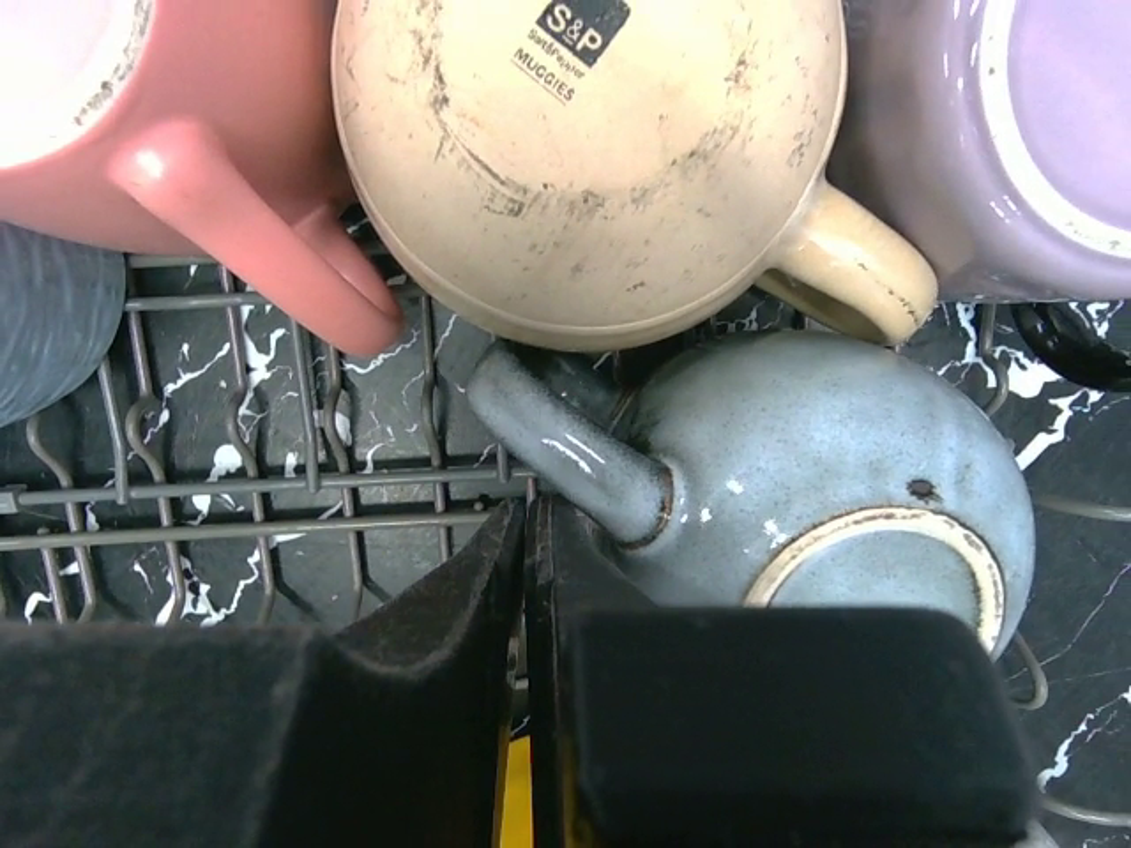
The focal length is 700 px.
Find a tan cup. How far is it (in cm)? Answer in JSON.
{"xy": [584, 168], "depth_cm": 10.8}
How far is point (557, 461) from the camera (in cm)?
13.6
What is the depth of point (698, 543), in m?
0.128
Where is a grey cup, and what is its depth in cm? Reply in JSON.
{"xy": [803, 469], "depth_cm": 12.4}
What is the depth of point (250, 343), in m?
0.211
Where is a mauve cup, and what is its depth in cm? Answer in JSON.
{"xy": [983, 140], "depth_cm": 11.4}
